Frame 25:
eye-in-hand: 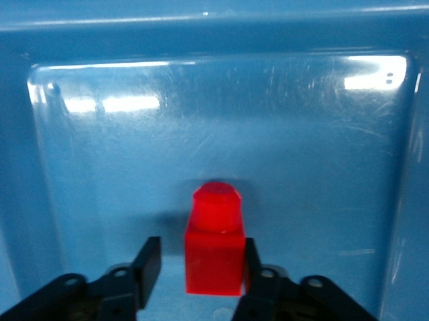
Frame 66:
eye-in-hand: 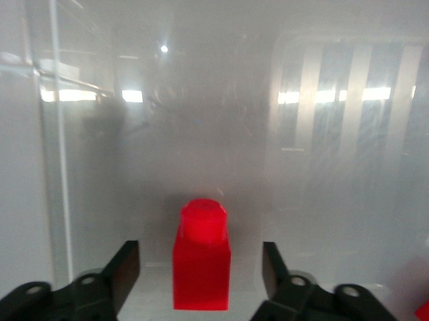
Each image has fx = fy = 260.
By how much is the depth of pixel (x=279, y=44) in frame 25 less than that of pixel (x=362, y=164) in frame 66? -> 36 millimetres.
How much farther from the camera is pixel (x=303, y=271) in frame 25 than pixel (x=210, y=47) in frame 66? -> 26 millimetres.
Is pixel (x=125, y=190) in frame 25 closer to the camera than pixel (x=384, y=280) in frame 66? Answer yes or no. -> Yes.
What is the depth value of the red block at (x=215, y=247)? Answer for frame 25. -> 131 millimetres.
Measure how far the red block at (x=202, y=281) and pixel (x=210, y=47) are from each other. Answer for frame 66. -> 126 millimetres.
